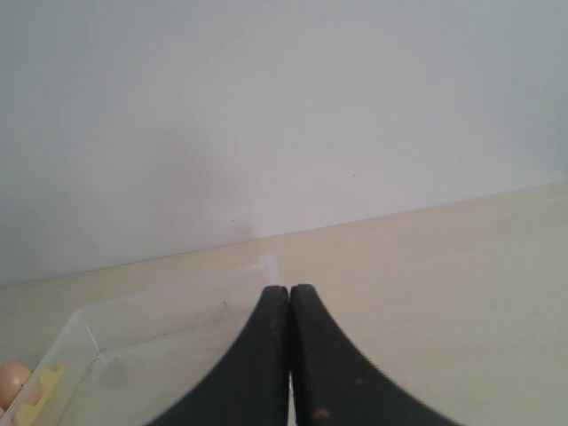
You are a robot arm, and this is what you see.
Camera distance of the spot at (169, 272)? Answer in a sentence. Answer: Seen from the camera, the spot at (169, 272) lies at a depth of 0.686 metres.
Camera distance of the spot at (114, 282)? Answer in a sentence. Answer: Seen from the camera, the spot at (114, 282) lies at a depth of 0.692 metres.
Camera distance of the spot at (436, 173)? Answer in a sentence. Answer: Seen from the camera, the spot at (436, 173) lies at a depth of 0.696 metres.
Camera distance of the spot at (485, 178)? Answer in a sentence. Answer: Seen from the camera, the spot at (485, 178) lies at a depth of 0.702 metres.
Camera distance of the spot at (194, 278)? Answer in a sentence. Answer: Seen from the camera, the spot at (194, 278) lies at a depth of 0.654 metres.
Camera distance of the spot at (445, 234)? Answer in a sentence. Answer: Seen from the camera, the spot at (445, 234) lies at a depth of 0.630 metres.
